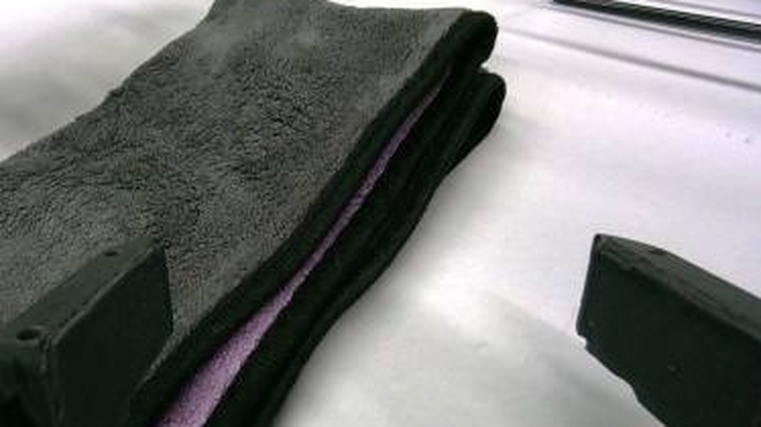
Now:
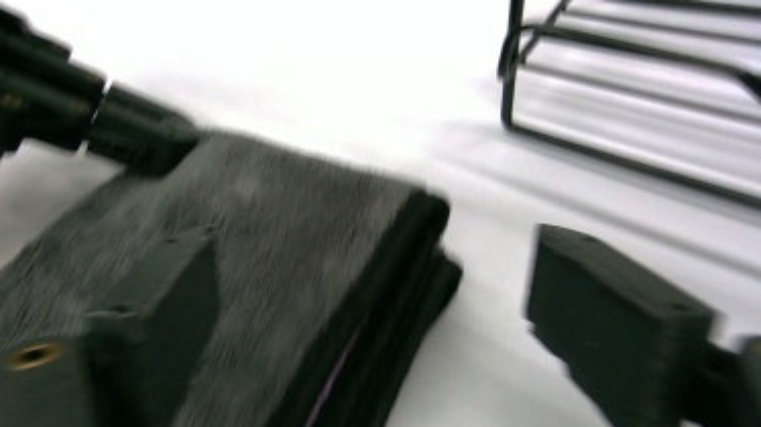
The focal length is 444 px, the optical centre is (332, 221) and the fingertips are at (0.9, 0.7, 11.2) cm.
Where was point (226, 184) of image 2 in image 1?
[289, 34]
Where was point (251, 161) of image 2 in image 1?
[312, 15]
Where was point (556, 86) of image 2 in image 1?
out of view
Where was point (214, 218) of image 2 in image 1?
[277, 62]
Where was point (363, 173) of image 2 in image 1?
[418, 9]
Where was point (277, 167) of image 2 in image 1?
[337, 18]
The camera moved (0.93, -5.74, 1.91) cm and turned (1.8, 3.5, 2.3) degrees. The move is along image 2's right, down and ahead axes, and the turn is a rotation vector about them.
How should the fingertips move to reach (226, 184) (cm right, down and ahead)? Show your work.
Match in image 1: (289, 34)
Lens distortion: small
Without the rotation = (289, 34) rotated by (-1.8, -3.5, -2.3) degrees = (255, 51)
Shift in y = 51 - 184 = -133 px
Pixels from centre = 51 - 221 = -170 px
Depth = (focal length * move down - pixels from centre * move ahead) / shift = (444 * (-5.74) - (-170) * 1.91) / (-133) = (-2548.56 - (-324.7)) / (-133) = -2223.86 / (-133) = 16.7 cm
Right of the camera = (x - centre x) * depth / focal length = (226 - 332) * 16.7 / 444 = -4.0 cm
Down from the camera = (y - centre y) * depth / focal length = (184 - 221) * 16.7 / 444 = -1.4 cm
From the fingertips = (right, down, depth) - fingertips = (-4.0, -1.4, 16.7) - (0.9, 0.7, 11.2) = (-4.9, -2.1, 5.5) cm
Would closing now pinch that exact spot? no
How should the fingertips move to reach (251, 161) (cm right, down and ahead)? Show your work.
Match in image 1: (312, 15)
Lens distortion: small
Without the rotation = (312, 15) rotated by (-1.8, -3.5, -2.3) degrees = (277, 32)
Shift in y = 32 - 161 = -129 px
Pixels from centre = 32 - 221 = -189 px
Depth = (focal length * move down - pixels from centre * move ahead) / shift = (444 * (-5.74) - (-189) * 1.91) / (-129) = (-2548.56 - (-360.99)) / (-129) = -2187.57 / (-129) = 17.0 cm
Right of the camera = (x - centre x) * depth / focal length = (251 - 332) * 17.0 / 444 = -3.1 cm
Down from the camera = (y - centre y) * depth / focal length = (161 - 221) * 17.0 / 444 = -2.3 cm
From the fingertips = (right, down, depth) - fingertips = (-3.1, -2.3, 17.0) - (0.9, 0.7, 11.2) = (-4.0, -3.0, 5.8) cm
Would closing now pinch that exact spot? no
